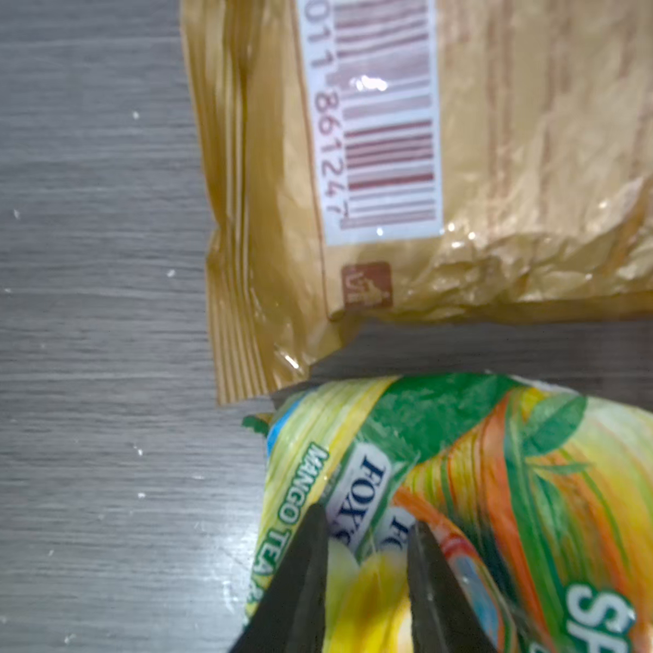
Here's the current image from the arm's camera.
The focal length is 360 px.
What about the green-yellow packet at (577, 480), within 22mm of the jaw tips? No
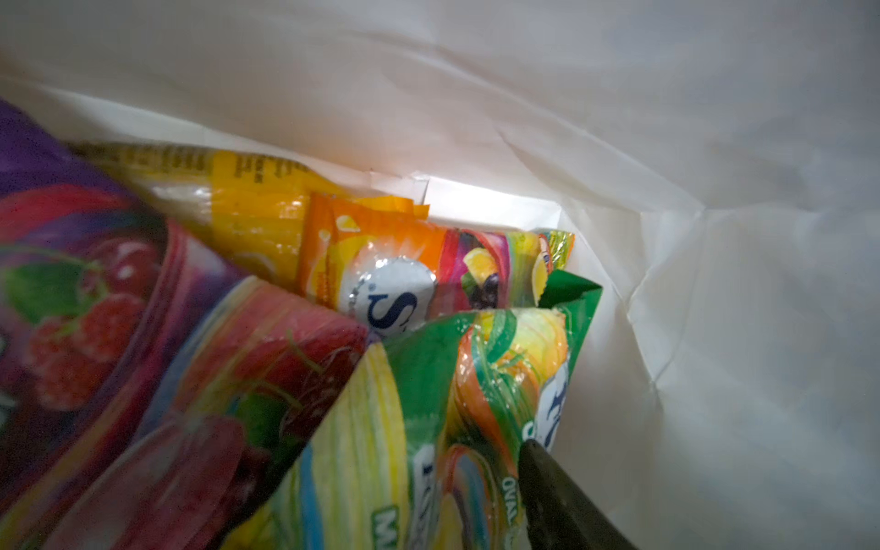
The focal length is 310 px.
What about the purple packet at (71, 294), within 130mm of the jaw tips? Yes
